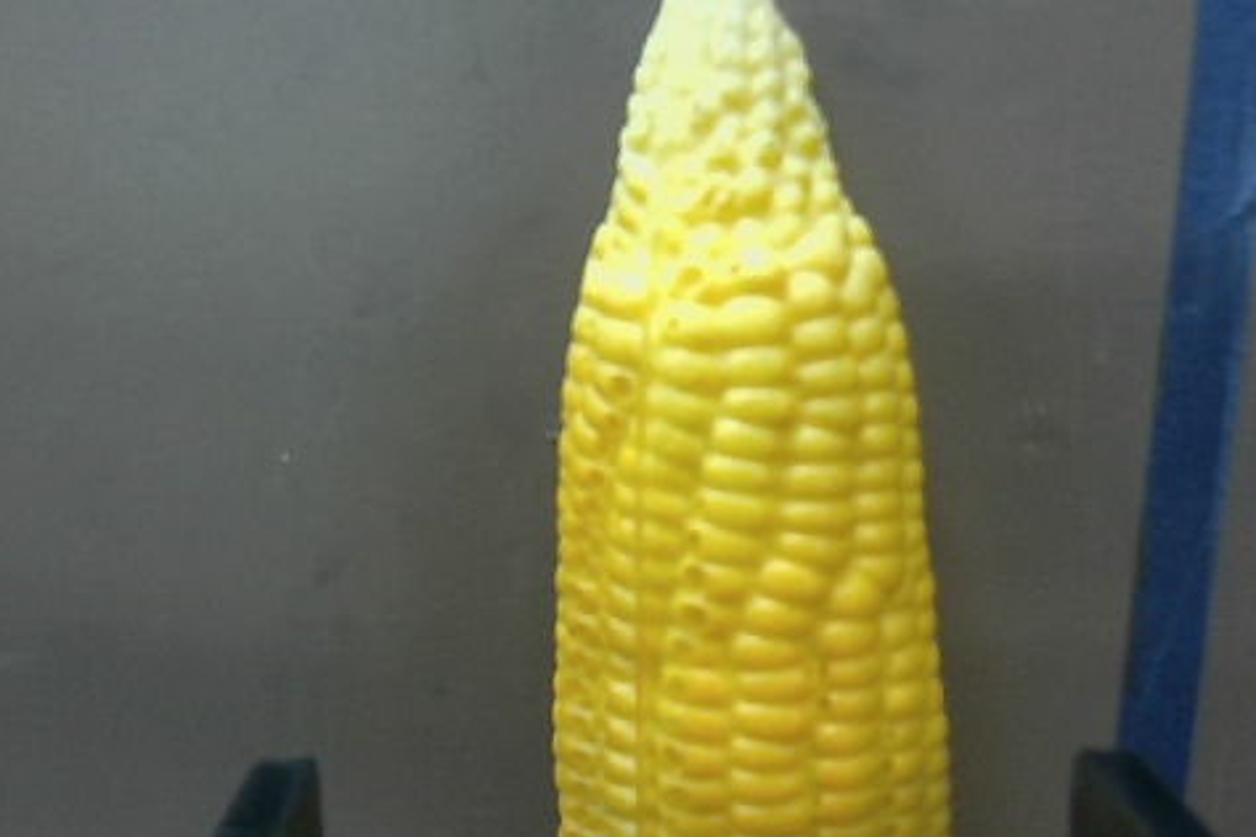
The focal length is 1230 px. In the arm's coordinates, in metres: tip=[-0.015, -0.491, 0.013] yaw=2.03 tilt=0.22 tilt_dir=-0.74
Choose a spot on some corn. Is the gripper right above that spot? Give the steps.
Corn: at (751, 729)
Spot straight below the gripper: (685, 783)
Gap right in the image ≈ 0.010 m
Gap up in the image ≈ 0.021 m
Image right, in the arm's axes = (cos(yaw), sin(yaw)) = (cos(2.03), sin(2.03)) = (-0.443, 0.896)
Image up, in the arm's axes = (-sin(yaw), cos(yaw)) = (-0.896, -0.443)
Move = gap right × image right + gap up × image up = 0.010 × (-0.443, 0.896) + 0.021 × (-0.896, -0.443) = (-0.023, 0.000) m
Goal = tip + move = (-0.015, -0.491) + (-0.023, 0.000) = (-0.038, -0.491) m
Length of the move = √((-0.023)² + 0.000²) = 0.023 m
Lined up (within 0.02 m)? 0.023 ≥ 0.02, so no
